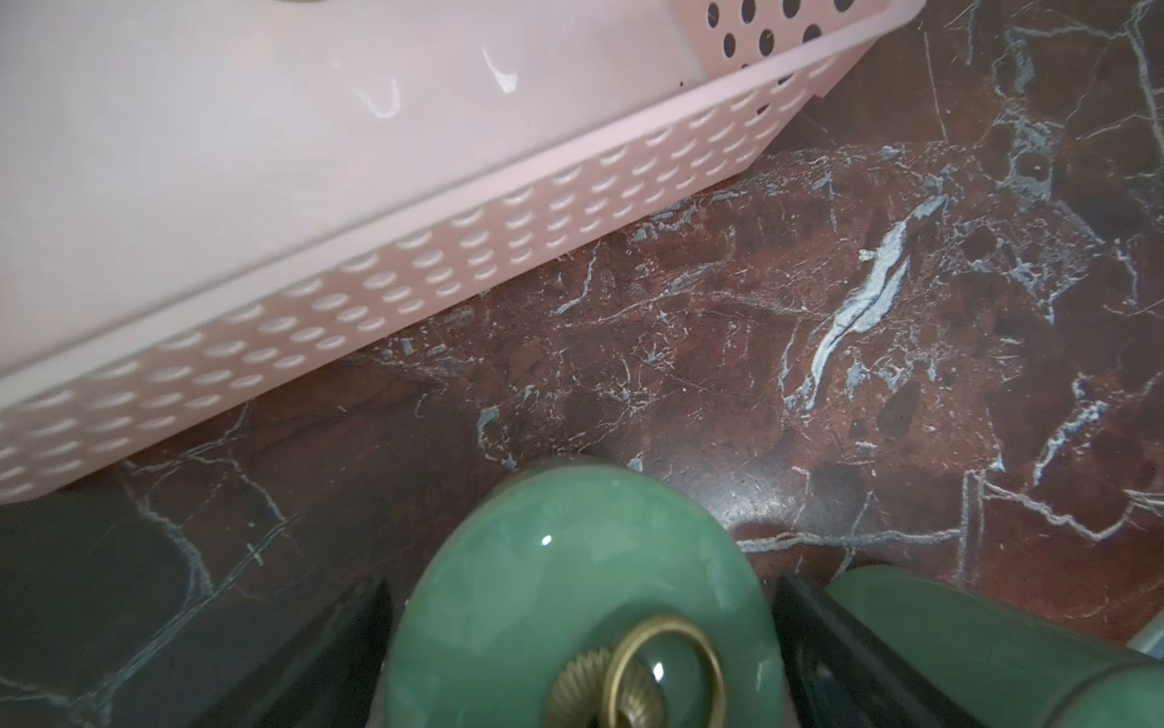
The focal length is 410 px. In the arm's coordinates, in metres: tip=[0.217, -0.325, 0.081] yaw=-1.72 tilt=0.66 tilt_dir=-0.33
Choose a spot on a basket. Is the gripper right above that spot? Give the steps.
Basket: pixel (208, 253)
Spot straight below the gripper: (581, 592)
Offset right in the picture ≈ -0.141 m
Offset up in the picture ≈ 0.103 m
Picture right, in the arm's axes = (cos(yaw), sin(yaw)) = (cos(-1.72), sin(-1.72)) = (-0.149, -0.989)
Picture up, in the arm's axes = (-sin(yaw), cos(yaw)) = (0.989, -0.149)
Move = offset right * picture right + offset up * picture up = -0.141 * (-0.149, -0.989) + 0.103 * (0.989, -0.149) = (0.123, 0.124) m
Goal = tip + move = (0.217, -0.325) + (0.123, 0.124) = (0.340, -0.201) m
Distance to move = sqrt(0.123^2 + 0.124^2) = 0.175 m
Lined up (within 0.02 m)? 0.175 >= 0.02, so no
